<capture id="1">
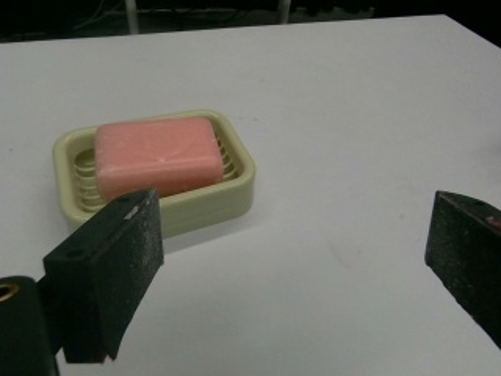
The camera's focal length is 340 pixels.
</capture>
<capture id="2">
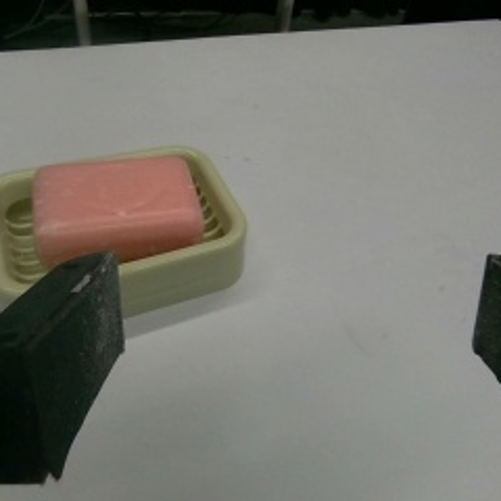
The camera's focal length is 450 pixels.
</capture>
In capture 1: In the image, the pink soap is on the left.
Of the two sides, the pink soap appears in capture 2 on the left.
